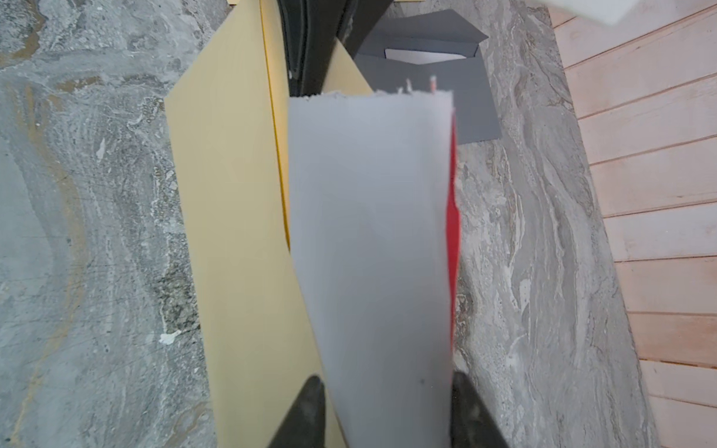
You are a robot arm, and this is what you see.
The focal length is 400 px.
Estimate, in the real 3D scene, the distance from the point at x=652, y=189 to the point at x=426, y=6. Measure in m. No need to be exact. 0.40m
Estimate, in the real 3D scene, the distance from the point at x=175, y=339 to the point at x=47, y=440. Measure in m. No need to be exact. 0.07m
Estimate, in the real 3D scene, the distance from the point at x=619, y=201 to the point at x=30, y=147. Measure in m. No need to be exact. 0.65m
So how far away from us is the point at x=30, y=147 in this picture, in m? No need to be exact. 0.23m
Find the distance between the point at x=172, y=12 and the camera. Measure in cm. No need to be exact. 27cm
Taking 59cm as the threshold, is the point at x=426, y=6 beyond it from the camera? no
